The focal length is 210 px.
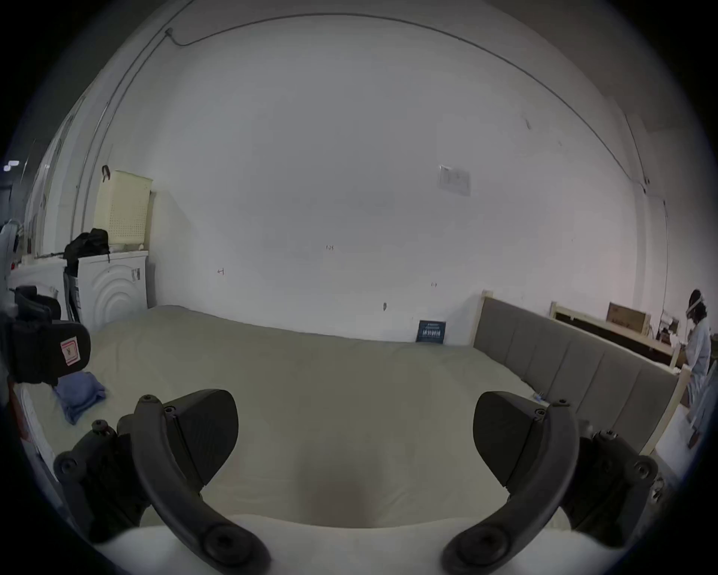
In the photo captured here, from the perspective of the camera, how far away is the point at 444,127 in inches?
39.80

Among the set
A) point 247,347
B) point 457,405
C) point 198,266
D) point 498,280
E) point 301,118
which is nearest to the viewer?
point 457,405

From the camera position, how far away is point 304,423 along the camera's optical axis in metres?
0.458

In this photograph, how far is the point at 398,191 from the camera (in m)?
1.065

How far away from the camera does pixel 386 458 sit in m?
0.376

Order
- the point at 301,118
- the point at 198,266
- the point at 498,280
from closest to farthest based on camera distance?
the point at 301,118
the point at 198,266
the point at 498,280

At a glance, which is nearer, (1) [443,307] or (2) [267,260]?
(2) [267,260]

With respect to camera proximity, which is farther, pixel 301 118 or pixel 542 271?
pixel 542 271

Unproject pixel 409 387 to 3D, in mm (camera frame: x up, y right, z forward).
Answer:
(-348, 175, 678)

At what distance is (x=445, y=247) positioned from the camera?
1128 mm

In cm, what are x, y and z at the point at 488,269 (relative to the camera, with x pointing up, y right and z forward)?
(11.4, 81.0, 116.6)

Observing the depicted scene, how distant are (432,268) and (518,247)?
0.691 meters

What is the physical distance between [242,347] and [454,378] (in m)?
0.878

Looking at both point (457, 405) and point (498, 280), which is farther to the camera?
point (498, 280)

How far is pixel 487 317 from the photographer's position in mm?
1033

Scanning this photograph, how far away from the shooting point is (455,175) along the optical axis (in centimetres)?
106.7

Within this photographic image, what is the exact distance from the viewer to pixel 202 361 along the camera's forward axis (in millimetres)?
601

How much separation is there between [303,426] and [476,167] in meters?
1.536

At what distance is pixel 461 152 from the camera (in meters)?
1.043

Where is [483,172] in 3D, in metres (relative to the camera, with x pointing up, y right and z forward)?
(0.730, 0.787, 1.071)

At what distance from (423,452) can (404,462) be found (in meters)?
0.061

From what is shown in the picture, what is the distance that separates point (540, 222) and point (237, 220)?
6.667ft

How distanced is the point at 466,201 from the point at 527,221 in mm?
542
